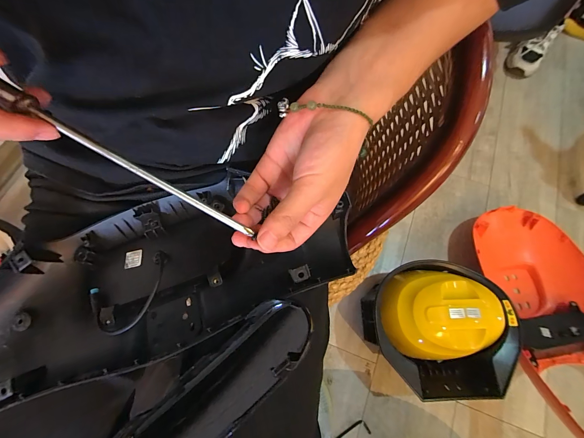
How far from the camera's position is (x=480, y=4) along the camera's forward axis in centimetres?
20.9

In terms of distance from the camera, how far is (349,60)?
0.203 meters

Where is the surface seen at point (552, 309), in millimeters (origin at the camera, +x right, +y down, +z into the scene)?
(650, 225, 688)

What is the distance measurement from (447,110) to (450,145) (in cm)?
3.8

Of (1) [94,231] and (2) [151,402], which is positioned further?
(2) [151,402]

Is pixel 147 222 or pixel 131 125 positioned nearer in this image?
pixel 131 125

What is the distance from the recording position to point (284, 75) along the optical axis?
8.69 inches

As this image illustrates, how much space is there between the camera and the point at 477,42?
267 millimetres

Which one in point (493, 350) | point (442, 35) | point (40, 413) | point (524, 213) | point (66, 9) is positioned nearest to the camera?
point (66, 9)

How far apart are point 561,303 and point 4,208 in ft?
5.225

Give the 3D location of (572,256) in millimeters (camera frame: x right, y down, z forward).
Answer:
(706, 94, 692)

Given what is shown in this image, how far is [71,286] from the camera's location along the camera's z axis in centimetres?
28.9

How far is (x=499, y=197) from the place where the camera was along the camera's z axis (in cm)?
83.5

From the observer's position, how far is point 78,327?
27.2 centimetres

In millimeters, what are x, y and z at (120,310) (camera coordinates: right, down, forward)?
(-170, 90, 272)

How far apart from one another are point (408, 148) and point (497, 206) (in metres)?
0.660

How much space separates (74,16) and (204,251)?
21.2 cm

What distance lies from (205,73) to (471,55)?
25.5 cm

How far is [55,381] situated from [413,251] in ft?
2.508

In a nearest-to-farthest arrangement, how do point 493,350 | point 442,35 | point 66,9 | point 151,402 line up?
point 66,9
point 442,35
point 151,402
point 493,350

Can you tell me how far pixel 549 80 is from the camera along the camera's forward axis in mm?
957

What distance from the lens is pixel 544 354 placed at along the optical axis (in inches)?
26.40

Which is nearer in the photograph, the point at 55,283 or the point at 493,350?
the point at 55,283
